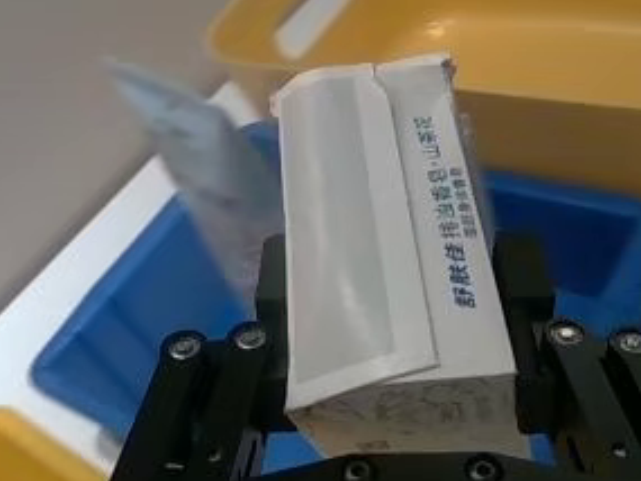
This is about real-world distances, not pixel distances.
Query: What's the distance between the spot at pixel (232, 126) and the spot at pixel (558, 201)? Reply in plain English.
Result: Around 14.6 cm, point to point.
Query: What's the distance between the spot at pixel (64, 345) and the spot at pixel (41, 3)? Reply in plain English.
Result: Around 20.7 cm, point to point.
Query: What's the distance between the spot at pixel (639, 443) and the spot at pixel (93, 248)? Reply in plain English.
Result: Around 49.7 cm, point to point.
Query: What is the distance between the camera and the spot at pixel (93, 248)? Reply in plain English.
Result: 59.2 cm.
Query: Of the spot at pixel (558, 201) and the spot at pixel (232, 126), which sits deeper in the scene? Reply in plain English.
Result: The spot at pixel (558, 201), I'd say.
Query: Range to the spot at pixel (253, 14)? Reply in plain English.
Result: The depth is 50.2 cm.
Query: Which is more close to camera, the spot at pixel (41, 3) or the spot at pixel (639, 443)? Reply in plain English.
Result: Closer: the spot at pixel (639, 443)
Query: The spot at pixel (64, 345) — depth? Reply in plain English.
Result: It's about 43.2 cm away.
